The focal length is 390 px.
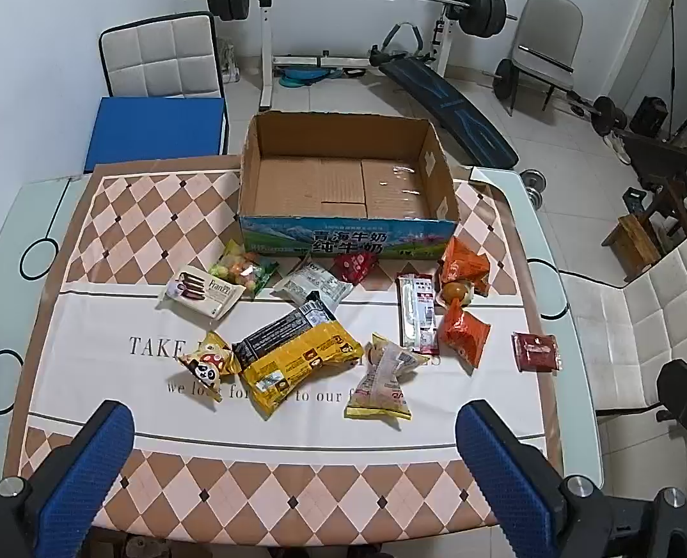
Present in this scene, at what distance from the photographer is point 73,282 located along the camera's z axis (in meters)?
0.546

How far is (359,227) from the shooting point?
544 millimetres

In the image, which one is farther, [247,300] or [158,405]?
[247,300]

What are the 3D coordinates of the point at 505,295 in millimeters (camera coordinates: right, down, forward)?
(271, 26, 617)

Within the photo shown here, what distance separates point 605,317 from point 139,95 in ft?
5.180

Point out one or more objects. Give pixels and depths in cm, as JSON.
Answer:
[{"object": "white biscuit pack", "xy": [200, 290], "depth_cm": 55.8}, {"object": "dark red packet", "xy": [536, 353], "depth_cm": 57.0}, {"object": "panda packet", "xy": [205, 361], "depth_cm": 49.4}, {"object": "yellow bag", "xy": [295, 358], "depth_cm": 52.0}, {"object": "beige packet", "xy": [383, 378], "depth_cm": 52.7}]

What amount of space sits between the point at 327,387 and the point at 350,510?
0.170m

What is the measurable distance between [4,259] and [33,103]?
0.393 metres

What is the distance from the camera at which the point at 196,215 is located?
0.638m

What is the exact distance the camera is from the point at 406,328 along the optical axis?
1.870 ft

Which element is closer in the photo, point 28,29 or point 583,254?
point 28,29

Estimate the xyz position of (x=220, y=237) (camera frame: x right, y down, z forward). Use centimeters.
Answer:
(-20.0, -6.9, 62.0)

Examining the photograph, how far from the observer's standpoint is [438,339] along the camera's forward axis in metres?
0.565

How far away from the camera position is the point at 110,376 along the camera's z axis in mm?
480

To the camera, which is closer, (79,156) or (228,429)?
(228,429)

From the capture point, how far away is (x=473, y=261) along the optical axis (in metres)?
0.628

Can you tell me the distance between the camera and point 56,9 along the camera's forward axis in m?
0.614

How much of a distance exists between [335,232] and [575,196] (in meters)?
1.785
